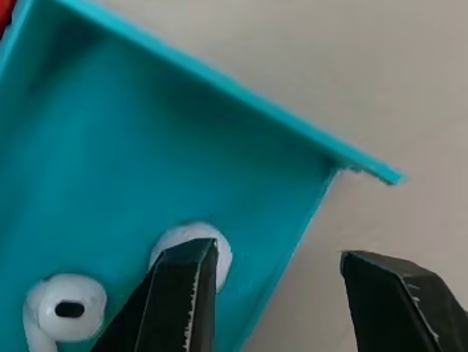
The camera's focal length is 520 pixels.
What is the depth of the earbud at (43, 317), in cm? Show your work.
Physical size ≈ 1.4 cm
Opposite edges: (24, 304), (76, 340)
Apparent size = √((76 - 24)² + (340 - 304)²) = 63 px
Depth = focal length × physical size / apparent size = 520 × 1.4 / 63 = 11.6 cm
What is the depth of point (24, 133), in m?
0.10
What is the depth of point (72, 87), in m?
0.10
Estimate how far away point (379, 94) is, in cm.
12.3
